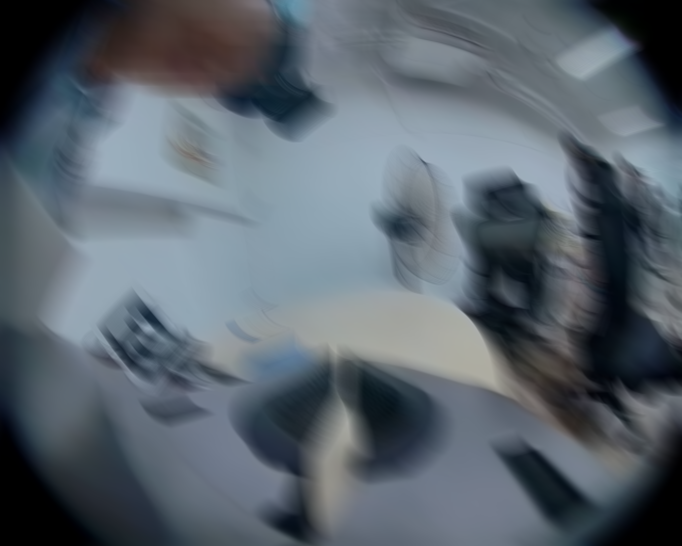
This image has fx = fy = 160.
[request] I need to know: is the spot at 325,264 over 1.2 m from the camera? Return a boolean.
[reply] true
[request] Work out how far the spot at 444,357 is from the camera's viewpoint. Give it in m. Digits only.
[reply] 0.25
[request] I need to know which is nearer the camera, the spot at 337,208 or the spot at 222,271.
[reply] spot at 222,271
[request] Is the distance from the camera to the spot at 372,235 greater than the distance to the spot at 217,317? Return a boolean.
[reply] true
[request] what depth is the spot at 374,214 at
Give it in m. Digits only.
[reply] 1.57
